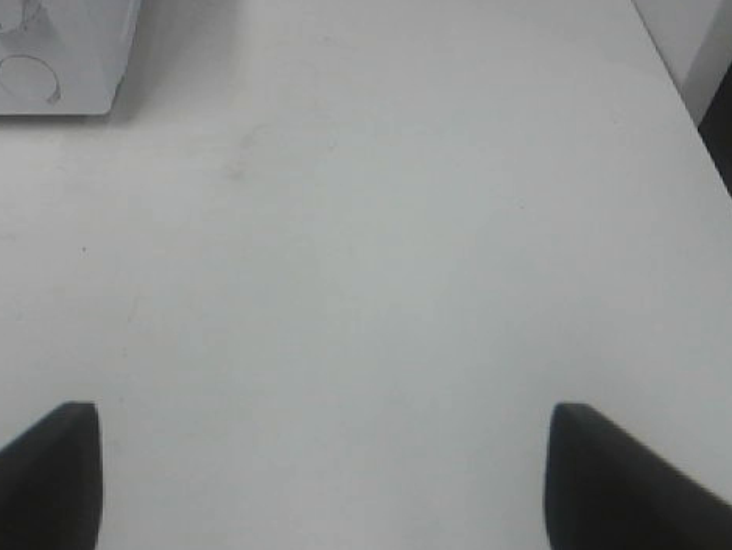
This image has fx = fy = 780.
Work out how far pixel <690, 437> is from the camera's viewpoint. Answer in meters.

I'd estimate 0.391 m.

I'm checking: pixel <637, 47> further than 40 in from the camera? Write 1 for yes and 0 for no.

0

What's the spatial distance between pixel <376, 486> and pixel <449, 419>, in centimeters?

Roughly 5.1 cm in a straight line.

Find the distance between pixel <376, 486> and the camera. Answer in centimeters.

It's about 36.5 cm away.

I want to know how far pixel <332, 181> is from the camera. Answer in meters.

0.494 m.

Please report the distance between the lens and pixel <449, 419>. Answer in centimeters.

Depth: 38.9 cm.

